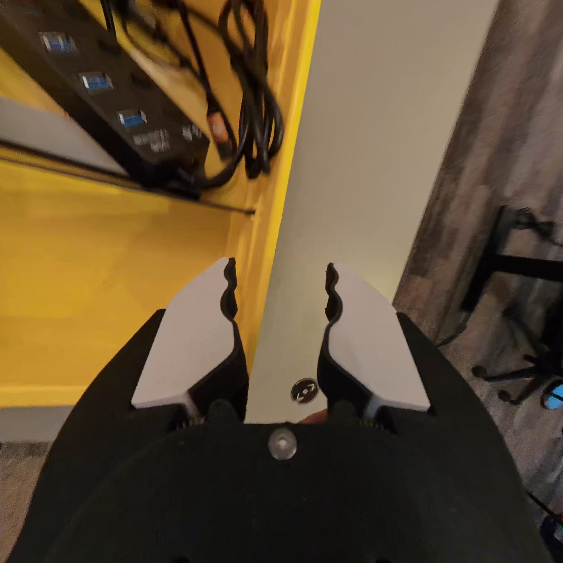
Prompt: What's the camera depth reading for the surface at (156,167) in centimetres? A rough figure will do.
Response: 12 centimetres.

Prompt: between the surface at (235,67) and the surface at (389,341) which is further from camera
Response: The surface at (235,67).

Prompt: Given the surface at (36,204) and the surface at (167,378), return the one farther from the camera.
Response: The surface at (36,204).

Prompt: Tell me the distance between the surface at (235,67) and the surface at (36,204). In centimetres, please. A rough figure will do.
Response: 16 centimetres.

